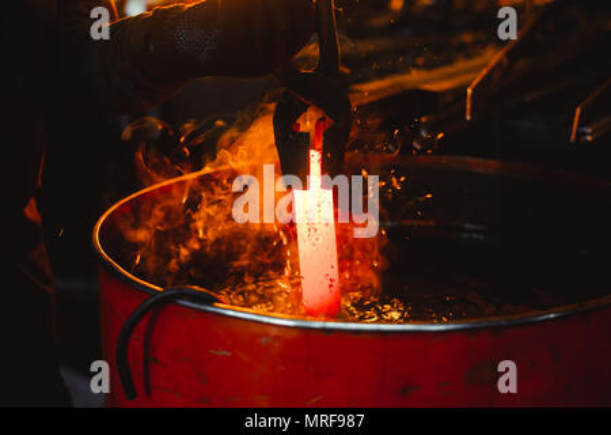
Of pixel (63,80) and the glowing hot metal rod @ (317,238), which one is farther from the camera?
Out of the glowing hot metal rod @ (317,238) and pixel (63,80), the one further from the camera is pixel (63,80).
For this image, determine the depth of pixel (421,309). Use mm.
Pixel (421,309) lies at roughly 969 millimetres from the camera.
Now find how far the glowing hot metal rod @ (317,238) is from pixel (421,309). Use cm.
Between pixel (421,309) and the glowing hot metal rod @ (317,238), the distance is 21.9 centimetres.
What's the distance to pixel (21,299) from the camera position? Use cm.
The camera is separated from pixel (21,299) by 96.5 centimetres.
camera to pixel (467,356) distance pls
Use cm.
Pixel (467,356) lies at roughly 69.1 centimetres from the camera.
